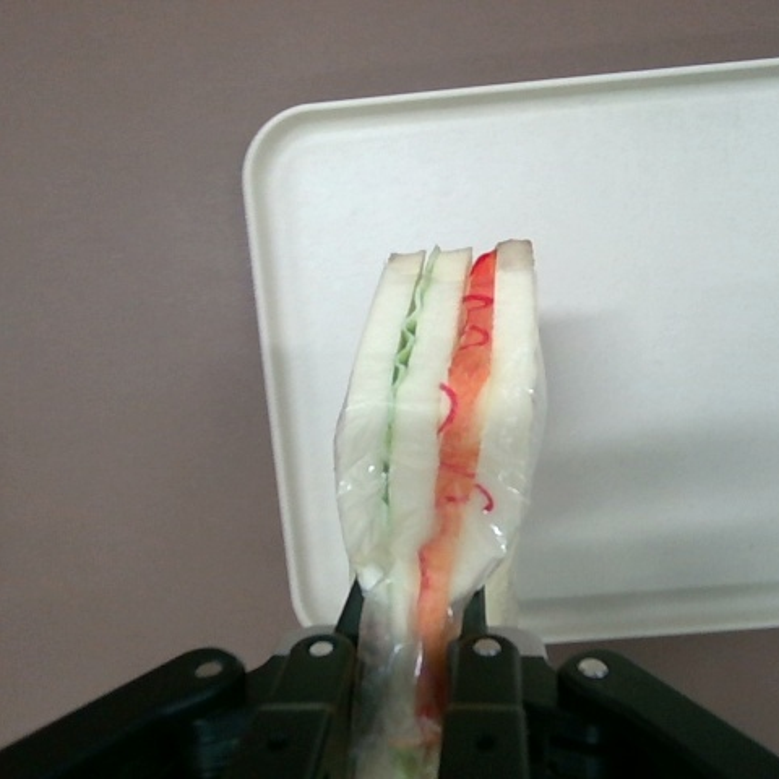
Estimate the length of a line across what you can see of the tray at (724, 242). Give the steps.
Real size ≈ 26.8 cm
Edge pixels: (610, 75), (657, 633)
Size in the image = √((657 - 610)² + (633 - 75)²) = 560 px
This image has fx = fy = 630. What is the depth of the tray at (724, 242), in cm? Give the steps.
Depth = focal length × real size / size in the image = 630 × 26.8 / 560 = 30.1 cm
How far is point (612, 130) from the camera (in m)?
0.293
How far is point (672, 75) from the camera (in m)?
0.285
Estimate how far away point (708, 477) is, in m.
0.308
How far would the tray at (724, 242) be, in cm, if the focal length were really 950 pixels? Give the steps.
Depth = focal length × real size / size in the image = 950 × 26.8 / 560 = 45.5 cm
